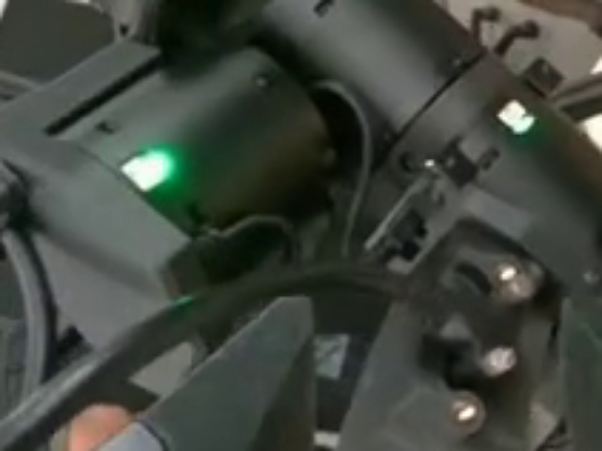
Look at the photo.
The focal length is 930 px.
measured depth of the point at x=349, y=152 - 9.4 in
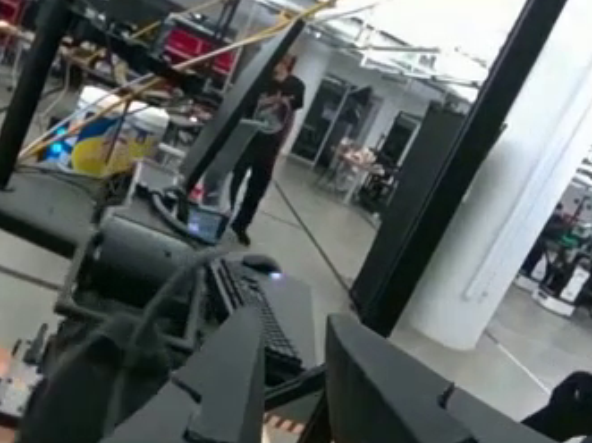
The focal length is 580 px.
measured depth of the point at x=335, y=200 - 225.6 in
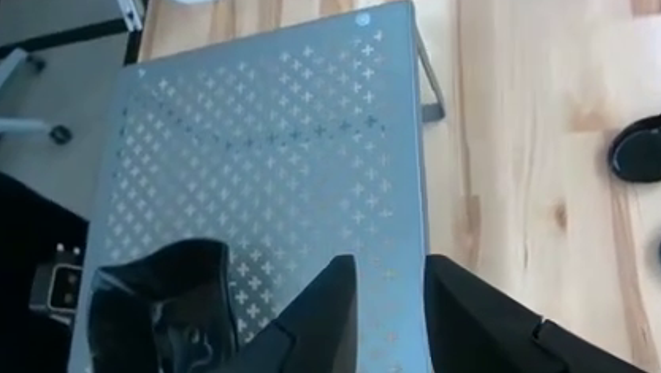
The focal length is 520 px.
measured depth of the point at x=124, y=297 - 11.4 in
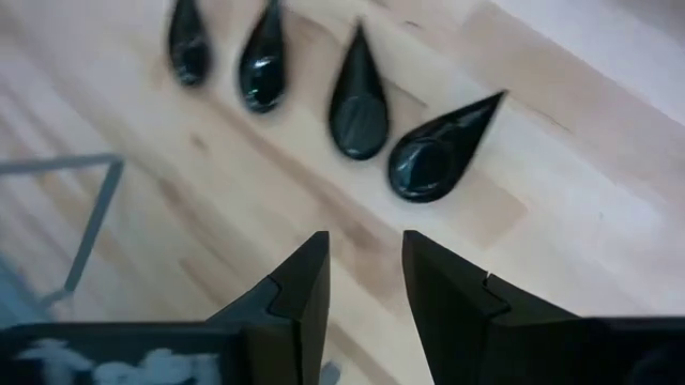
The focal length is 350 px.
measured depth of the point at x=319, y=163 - 11.2 in
